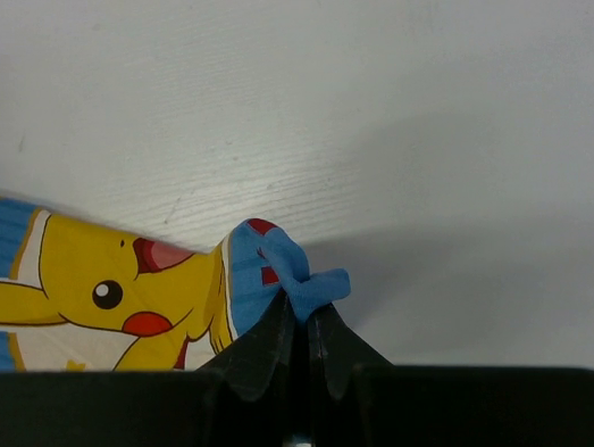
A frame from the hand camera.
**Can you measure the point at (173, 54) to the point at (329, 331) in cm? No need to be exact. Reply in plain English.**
approx 25 cm

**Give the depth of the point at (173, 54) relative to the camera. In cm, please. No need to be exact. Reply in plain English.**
Estimated at 30 cm.

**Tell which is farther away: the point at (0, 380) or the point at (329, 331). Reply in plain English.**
The point at (329, 331) is farther.

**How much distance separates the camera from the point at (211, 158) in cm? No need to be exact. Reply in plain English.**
Estimated at 29 cm.

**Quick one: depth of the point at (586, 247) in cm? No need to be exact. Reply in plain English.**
Around 26 cm.

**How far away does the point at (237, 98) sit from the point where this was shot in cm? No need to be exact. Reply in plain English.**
I'd estimate 29 cm.

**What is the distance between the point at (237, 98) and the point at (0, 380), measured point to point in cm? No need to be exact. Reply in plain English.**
Estimated: 27 cm.

